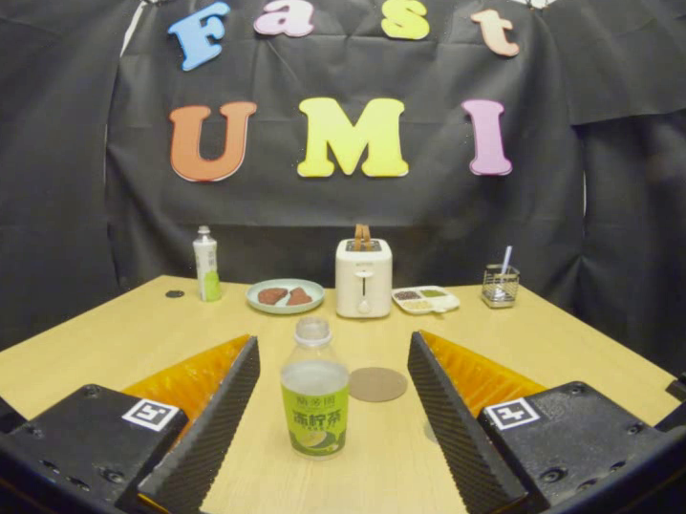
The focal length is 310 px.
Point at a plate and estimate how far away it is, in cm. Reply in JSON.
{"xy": [289, 283], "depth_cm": 84.4}
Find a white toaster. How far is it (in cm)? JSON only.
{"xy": [361, 267], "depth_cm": 64.1}
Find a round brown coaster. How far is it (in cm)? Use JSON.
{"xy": [378, 383], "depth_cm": 38.4}
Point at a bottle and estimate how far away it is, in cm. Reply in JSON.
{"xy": [314, 376], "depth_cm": 20.9}
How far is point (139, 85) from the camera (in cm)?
90.9
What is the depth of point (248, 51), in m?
0.948
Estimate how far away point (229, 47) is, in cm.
94.8
